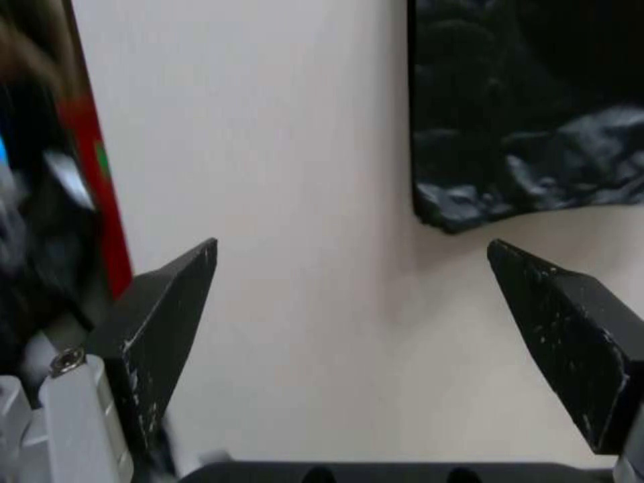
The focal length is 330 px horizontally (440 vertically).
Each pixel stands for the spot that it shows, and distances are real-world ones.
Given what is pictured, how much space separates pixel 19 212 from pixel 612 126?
887mm

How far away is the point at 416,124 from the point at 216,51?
268 mm

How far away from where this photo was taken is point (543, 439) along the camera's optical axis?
0.495 meters

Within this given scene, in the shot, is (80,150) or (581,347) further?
(80,150)

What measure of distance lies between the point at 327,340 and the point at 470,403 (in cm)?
22.9

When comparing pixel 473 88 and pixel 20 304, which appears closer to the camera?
pixel 473 88

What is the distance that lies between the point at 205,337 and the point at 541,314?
49.6cm

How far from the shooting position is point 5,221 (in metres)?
0.584

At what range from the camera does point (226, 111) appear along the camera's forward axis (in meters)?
0.441

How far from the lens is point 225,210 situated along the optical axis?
1.539 feet

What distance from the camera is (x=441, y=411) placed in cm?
50.3

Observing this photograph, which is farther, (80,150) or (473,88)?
(80,150)

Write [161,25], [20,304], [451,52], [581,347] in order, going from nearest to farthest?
[581,347] < [451,52] < [161,25] < [20,304]

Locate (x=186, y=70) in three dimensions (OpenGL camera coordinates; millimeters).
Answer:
(-184, 176, -436)

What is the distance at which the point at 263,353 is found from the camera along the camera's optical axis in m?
0.510

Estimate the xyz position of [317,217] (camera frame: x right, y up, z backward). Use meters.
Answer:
(-0.008, 0.030, -0.458)

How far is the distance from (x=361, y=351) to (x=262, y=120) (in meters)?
0.288

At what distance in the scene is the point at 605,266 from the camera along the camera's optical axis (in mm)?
439

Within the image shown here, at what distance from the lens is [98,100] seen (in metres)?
0.456

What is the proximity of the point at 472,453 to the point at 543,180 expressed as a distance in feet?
1.094

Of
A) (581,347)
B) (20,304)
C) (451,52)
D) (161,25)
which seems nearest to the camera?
(581,347)

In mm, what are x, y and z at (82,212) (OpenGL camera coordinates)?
(-447, 46, -601)

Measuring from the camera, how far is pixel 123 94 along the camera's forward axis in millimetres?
451
